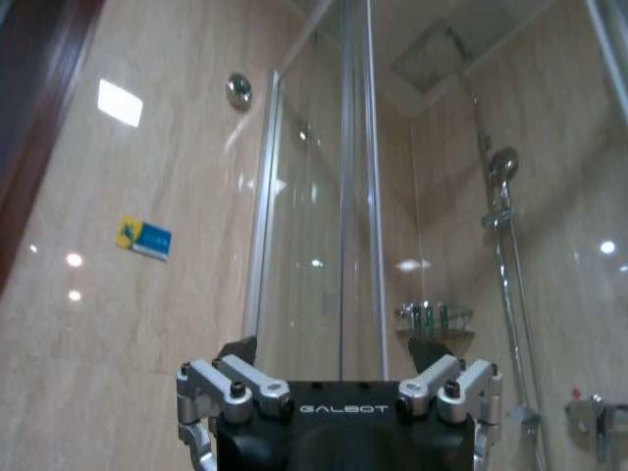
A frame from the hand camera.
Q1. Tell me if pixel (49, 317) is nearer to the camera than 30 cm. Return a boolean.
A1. false

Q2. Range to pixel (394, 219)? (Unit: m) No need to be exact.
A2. 1.41 m

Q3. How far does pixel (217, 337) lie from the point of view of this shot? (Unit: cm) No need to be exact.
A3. 85 cm

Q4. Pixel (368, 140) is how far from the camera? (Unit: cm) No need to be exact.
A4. 67 cm

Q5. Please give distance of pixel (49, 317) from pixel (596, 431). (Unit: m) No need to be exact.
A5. 1.32 m

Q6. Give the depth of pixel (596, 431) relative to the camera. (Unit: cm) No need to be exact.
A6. 83 cm

